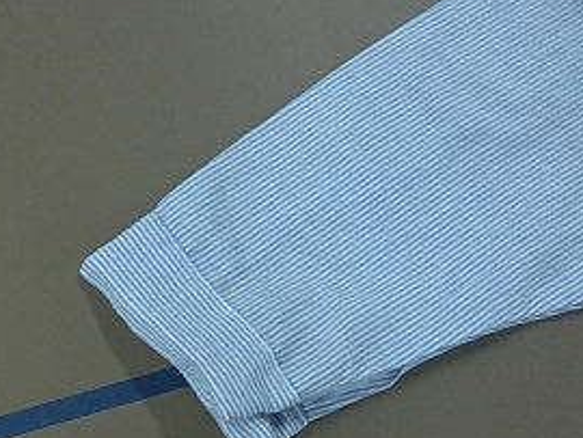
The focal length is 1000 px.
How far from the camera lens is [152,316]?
0.419 meters

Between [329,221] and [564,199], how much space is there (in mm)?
110

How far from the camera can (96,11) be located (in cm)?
47.1

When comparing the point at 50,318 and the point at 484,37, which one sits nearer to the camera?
the point at 50,318

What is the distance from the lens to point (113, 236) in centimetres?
43.9

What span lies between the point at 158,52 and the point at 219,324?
0.135 meters

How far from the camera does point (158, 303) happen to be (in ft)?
1.387

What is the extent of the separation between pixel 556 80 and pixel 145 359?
9.29 inches

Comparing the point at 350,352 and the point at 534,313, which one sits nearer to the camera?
the point at 350,352

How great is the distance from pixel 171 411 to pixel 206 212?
89 millimetres

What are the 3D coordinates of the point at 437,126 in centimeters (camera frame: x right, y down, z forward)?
(6.6, -4.2, 48.2)

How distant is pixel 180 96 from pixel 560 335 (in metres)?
0.201

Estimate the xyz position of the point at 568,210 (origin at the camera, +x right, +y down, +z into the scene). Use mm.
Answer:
(125, -3, 481)

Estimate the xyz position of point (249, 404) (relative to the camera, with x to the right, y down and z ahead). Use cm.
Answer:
(-1.7, 7.5, 40.4)

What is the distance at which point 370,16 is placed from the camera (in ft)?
1.630

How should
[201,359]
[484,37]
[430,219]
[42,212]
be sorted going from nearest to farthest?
[201,359] < [42,212] < [430,219] < [484,37]

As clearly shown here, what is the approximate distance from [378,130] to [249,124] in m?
0.059

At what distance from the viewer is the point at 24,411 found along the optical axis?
40.8 centimetres

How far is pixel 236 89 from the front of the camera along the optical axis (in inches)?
18.62

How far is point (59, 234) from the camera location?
435mm

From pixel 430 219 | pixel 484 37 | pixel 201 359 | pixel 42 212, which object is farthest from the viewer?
pixel 484 37

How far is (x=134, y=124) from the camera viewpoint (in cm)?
45.8

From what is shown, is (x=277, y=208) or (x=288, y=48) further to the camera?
(x=288, y=48)
